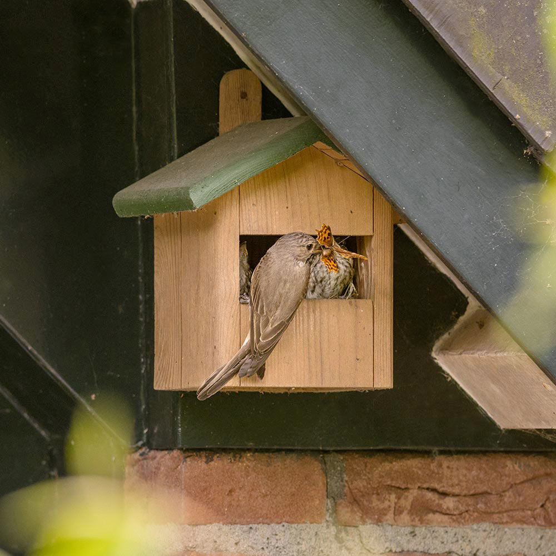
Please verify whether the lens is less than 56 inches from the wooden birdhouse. Yes.
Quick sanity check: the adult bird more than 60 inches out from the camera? No.
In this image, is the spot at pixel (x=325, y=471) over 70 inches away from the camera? No.
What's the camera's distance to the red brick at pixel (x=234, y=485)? Around 45.9 inches.
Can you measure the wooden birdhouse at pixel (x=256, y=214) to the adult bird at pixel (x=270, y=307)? Around 3.1 inches.
